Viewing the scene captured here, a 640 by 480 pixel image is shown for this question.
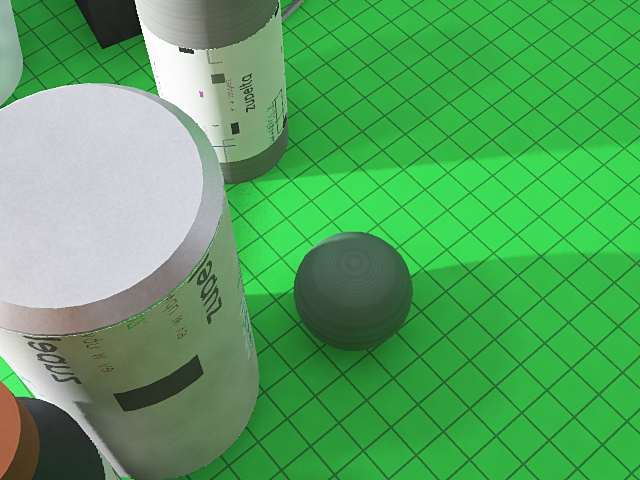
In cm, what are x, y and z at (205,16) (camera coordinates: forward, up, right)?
(25.9, 6.7, -3.4)

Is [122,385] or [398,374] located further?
[398,374]

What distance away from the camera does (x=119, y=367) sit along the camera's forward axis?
7.70 inches

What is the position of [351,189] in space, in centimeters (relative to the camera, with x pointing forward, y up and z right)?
(33.5, 1.9, 1.2)

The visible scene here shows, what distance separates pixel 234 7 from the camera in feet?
0.854

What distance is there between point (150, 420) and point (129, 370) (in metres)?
0.034

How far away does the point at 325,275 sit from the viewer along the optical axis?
0.899 feet

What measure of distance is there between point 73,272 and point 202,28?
110mm

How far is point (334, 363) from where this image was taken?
0.299 metres

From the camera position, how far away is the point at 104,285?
0.583ft

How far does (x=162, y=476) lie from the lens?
271mm

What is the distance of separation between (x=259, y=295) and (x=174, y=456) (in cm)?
7.4

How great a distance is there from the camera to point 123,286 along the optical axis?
17.8cm

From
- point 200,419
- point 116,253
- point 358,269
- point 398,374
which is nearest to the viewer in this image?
point 116,253

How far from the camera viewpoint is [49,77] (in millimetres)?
364

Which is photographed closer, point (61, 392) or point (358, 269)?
point (61, 392)

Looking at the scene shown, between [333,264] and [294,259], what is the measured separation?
0.155ft
